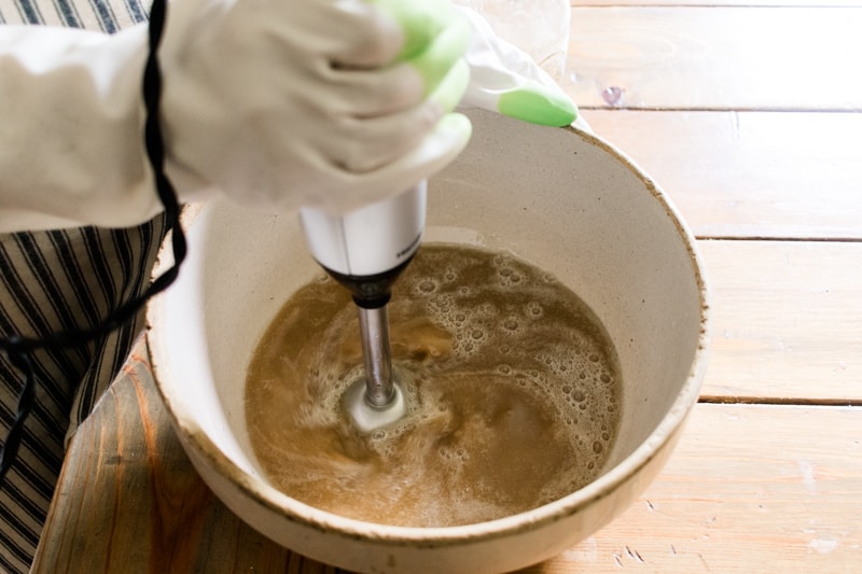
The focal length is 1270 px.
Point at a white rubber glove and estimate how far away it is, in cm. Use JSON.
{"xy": [512, 81], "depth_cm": 76.7}
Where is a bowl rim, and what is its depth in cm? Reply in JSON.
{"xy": [456, 531], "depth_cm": 60.4}
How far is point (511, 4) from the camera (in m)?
0.999
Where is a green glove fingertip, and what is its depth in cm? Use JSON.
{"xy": [538, 106], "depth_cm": 77.8}
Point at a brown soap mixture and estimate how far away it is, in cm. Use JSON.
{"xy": [459, 393], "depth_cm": 79.3}
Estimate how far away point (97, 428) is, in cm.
77.2
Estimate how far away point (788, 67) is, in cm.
104.0
